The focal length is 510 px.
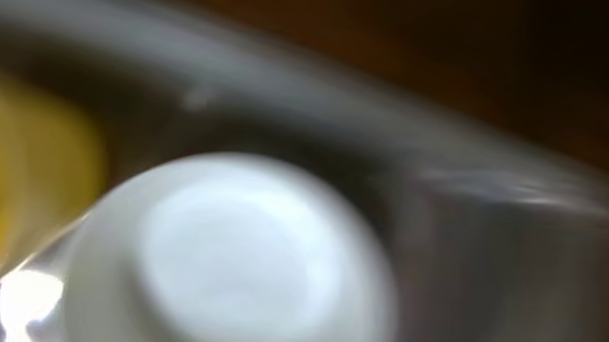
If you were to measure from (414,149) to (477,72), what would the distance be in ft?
0.145

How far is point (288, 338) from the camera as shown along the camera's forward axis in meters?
0.235

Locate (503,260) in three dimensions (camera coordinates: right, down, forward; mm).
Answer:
(94, 42, 238)

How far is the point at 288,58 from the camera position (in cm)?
22.8

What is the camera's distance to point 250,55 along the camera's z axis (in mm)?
227

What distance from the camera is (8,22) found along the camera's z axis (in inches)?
8.74

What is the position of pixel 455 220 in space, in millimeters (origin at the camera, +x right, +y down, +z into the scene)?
(70, 24, 236)

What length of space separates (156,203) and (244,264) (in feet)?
0.158

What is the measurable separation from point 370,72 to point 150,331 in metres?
0.157

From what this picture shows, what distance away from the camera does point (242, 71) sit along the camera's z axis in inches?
8.95

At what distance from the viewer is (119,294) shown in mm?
231

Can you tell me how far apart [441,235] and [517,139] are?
56 mm

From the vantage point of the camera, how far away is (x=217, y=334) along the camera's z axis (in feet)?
0.767

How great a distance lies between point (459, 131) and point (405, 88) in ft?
0.106

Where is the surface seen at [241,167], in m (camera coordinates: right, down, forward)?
(-0.028, -0.001, 0.229)

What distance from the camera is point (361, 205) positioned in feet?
0.765

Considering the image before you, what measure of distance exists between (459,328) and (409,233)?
0.053 m

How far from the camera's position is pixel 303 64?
0.749 ft
